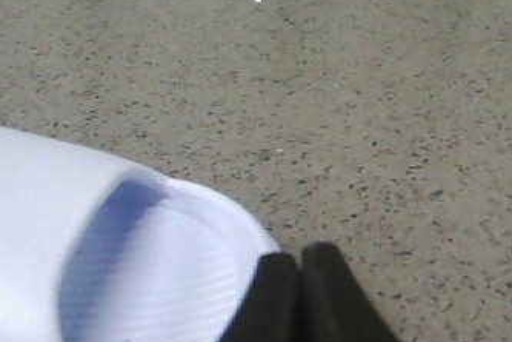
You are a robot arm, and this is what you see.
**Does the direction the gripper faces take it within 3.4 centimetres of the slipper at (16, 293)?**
no

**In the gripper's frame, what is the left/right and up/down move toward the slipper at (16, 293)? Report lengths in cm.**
6.0 centimetres to the left / 2.3 centimetres down

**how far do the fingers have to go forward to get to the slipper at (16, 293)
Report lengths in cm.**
3.7 centimetres

